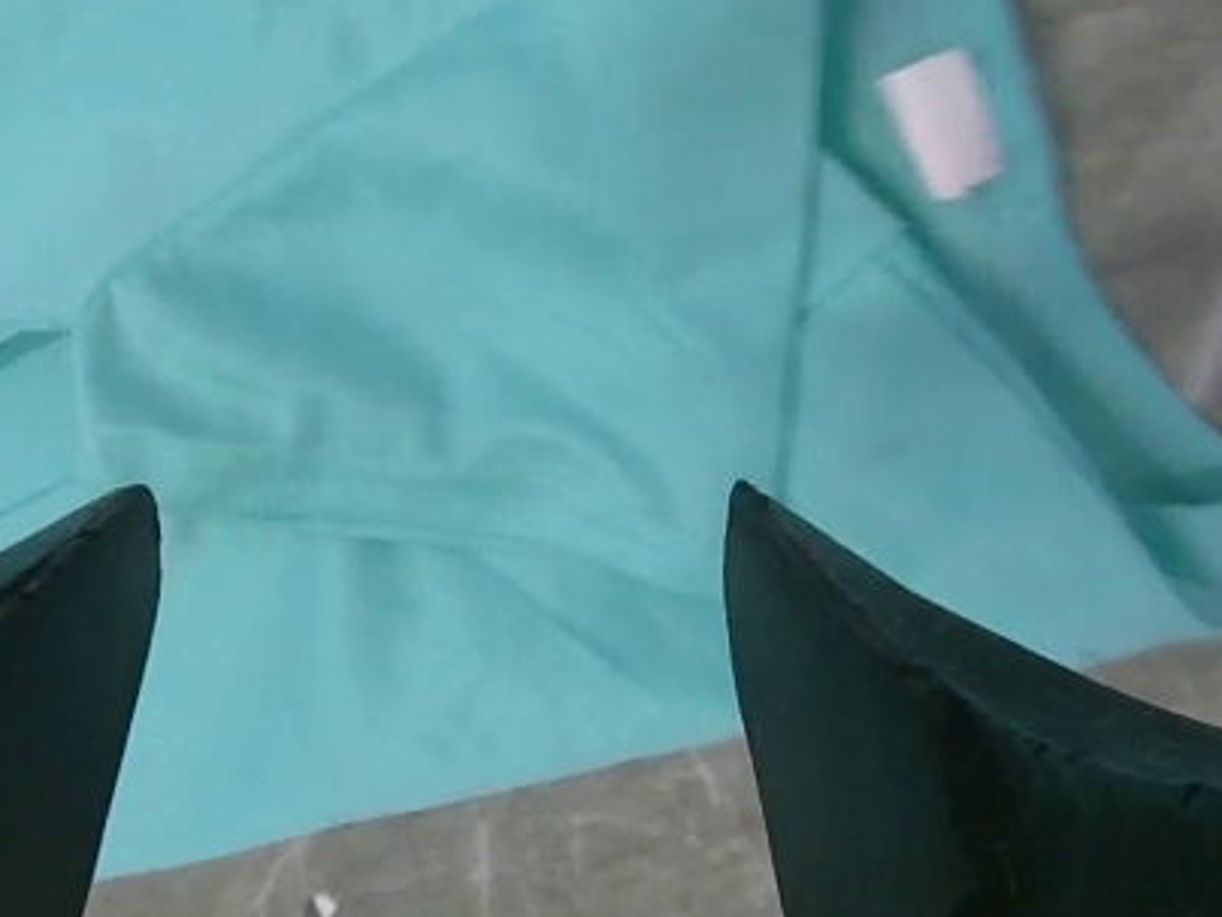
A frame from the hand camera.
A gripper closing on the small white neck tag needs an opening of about 0.016 meters.
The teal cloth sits 0.270 meters from the camera.
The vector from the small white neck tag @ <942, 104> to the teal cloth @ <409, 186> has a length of 0.113 meters.
